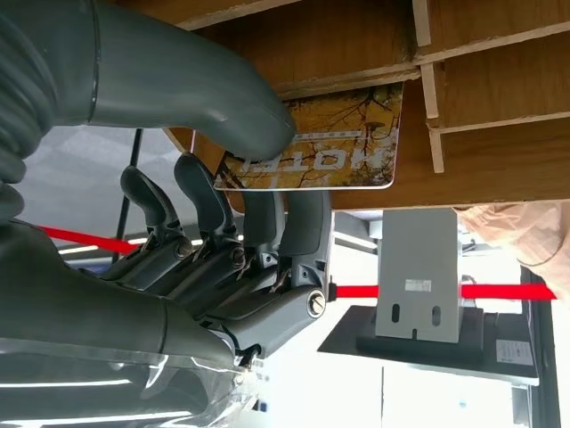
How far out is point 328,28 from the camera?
0.411 feet

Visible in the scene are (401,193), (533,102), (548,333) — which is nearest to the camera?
(533,102)

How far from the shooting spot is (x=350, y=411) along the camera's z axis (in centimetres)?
329.2

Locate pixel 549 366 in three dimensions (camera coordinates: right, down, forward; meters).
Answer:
(1.921, 1.105, 2.749)

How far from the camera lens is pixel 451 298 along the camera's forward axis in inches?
36.50

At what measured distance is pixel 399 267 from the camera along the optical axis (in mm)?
1014

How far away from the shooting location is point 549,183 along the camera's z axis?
0.130 m

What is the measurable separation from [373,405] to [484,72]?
13.145ft

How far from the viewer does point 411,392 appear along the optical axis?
11.739ft

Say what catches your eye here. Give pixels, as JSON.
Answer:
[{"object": "hotel key card", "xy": [317, 143]}]

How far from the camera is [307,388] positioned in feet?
9.545

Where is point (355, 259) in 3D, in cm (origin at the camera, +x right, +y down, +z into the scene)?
(68.1, 43.2, 368.3)

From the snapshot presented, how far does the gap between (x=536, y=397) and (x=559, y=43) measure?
342.5cm

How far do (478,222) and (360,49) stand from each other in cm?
40.8

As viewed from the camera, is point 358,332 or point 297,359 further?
point 297,359

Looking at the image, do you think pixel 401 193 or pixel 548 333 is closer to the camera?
pixel 401 193

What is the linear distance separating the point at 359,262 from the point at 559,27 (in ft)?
12.196

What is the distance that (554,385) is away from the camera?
2682mm
